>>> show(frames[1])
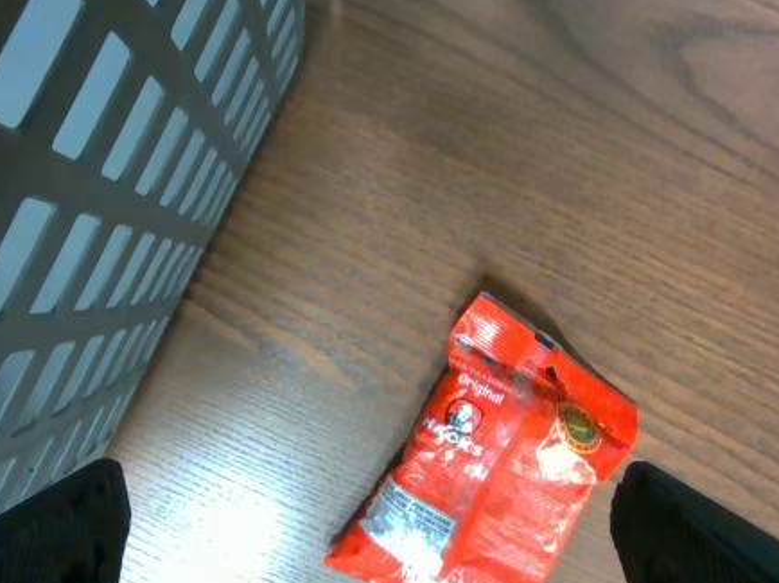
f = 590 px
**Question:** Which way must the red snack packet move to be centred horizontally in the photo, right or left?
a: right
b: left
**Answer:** b

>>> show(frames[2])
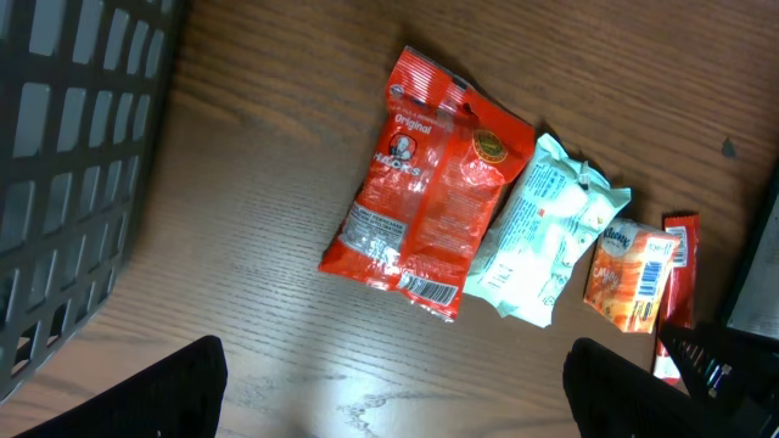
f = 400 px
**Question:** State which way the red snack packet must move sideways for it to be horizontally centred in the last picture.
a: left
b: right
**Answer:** a

